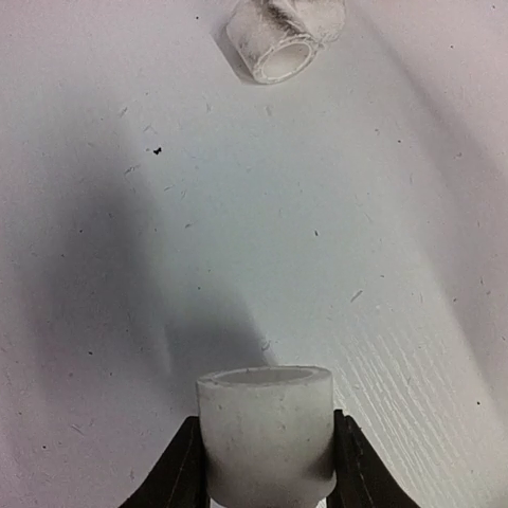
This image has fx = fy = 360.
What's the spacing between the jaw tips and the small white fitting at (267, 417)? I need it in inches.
Around 1.2 in to the small white fitting at (267, 417).
